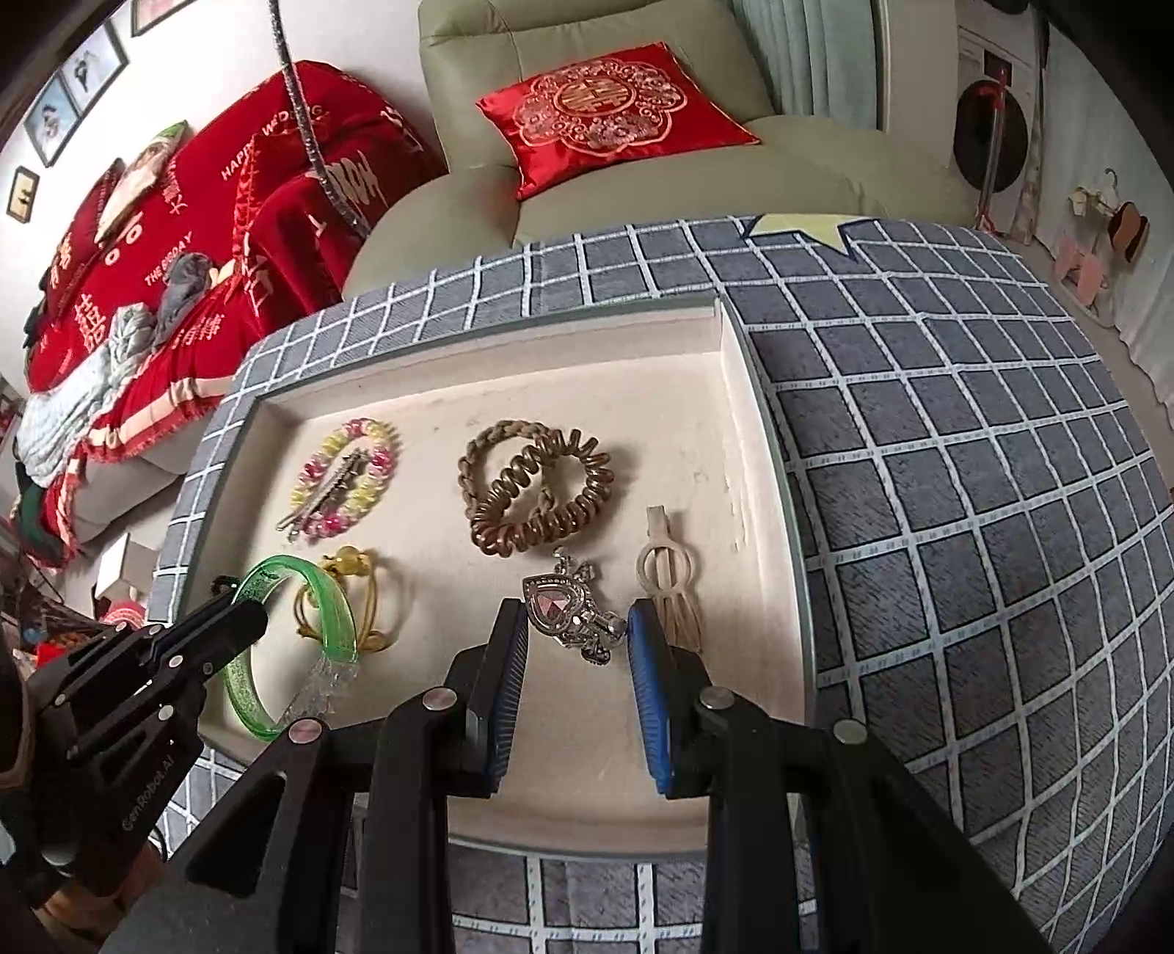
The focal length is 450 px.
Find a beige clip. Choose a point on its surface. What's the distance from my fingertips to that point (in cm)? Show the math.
Where the fingertips would meet: at (578, 625), depth ≈ 12.9 cm
Beige clip: at (670, 577), depth ≈ 15.9 cm
Forward = object depth - fingertip depth = 15.9 - 12.9 = 3.0 cm
Right of the fingertips ≈ 3.3 cm
Down from the fingertips ≈ -0.9 cm
Straight-line distance = √(forward² + right² + down²) = √(3.0² + 3.3² + (-0.9)²) = 4.5 cm
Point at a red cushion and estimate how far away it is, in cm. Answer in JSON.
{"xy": [564, 137], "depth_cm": 55.2}
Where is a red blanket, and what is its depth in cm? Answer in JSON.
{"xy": [258, 203], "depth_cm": 58.9}
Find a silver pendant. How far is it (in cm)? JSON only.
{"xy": [560, 601], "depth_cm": 14.1}
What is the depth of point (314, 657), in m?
0.175
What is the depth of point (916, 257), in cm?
21.9
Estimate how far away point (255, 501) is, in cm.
23.3
